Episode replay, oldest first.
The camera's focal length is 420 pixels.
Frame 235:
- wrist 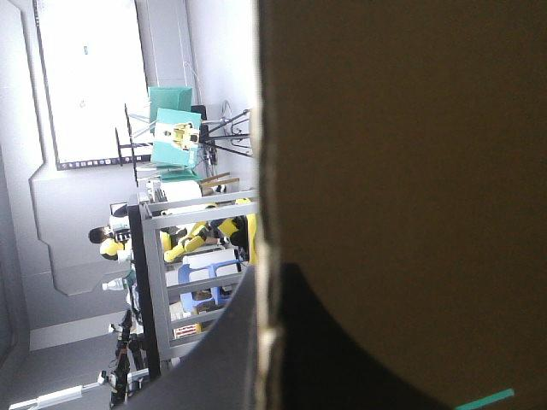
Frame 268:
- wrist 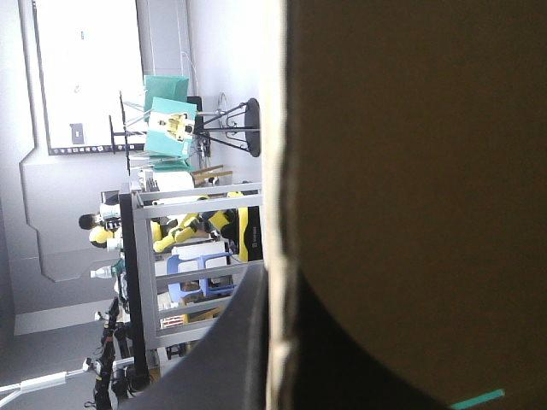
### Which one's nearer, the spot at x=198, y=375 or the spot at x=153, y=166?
The spot at x=198, y=375.

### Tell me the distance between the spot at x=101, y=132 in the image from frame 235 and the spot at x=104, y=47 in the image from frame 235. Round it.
3 ft.

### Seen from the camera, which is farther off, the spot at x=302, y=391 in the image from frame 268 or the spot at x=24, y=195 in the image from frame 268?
The spot at x=24, y=195 in the image from frame 268.

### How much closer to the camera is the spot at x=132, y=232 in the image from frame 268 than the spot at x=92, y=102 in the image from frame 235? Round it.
11 ft.

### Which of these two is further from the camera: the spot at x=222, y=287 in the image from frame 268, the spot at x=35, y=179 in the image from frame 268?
The spot at x=35, y=179 in the image from frame 268.

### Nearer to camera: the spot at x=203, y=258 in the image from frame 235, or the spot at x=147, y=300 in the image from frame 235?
The spot at x=147, y=300 in the image from frame 235.

